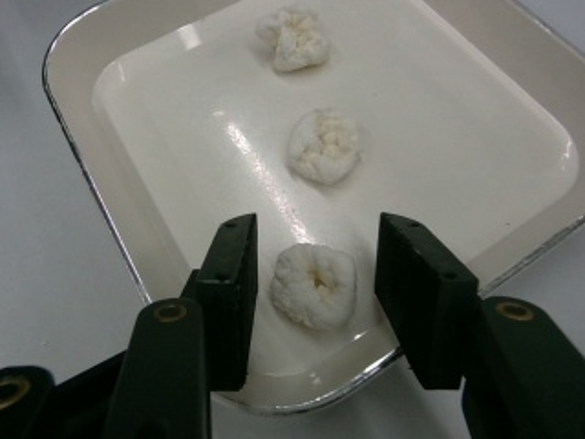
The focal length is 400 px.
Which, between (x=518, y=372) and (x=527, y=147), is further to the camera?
(x=527, y=147)

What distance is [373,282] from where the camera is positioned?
11.4 cm

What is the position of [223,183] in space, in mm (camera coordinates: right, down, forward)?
(-22, -12, 128)

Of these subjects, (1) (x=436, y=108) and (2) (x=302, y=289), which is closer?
(2) (x=302, y=289)

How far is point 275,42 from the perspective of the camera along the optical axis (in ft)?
0.46

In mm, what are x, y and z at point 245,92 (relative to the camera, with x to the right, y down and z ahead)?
(-17, -46, 143)

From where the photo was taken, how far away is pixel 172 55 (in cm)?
15.1

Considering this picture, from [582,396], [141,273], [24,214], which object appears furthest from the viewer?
[24,214]

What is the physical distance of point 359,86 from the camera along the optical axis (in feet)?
0.47

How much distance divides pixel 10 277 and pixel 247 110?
0.303ft

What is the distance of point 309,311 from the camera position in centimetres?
10.2

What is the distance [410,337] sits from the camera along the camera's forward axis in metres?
0.08

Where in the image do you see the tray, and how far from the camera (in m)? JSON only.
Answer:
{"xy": [117, 158], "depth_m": 0.133}

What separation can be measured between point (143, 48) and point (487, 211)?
13.8 cm

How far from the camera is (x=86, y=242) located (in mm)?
123

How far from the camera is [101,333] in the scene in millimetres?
112

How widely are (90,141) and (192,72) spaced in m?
0.05
